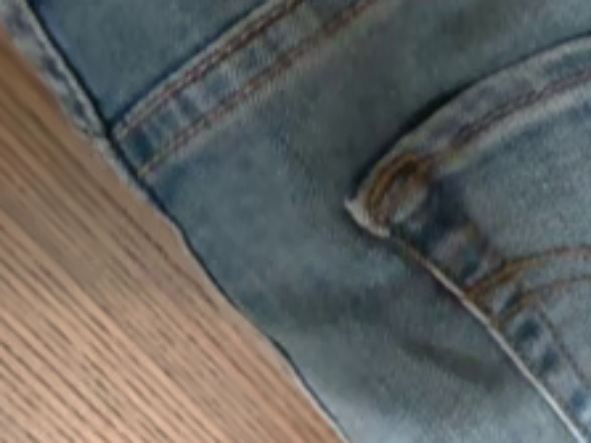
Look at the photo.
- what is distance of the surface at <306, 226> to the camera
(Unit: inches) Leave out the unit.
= 7.6
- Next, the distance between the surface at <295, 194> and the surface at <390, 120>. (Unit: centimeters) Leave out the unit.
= 2.6
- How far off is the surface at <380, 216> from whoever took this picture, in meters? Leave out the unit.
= 0.190
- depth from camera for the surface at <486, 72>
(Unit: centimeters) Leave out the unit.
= 18.1
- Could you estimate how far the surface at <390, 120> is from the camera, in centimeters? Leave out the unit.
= 18.6
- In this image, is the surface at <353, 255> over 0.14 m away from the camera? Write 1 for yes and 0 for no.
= 1
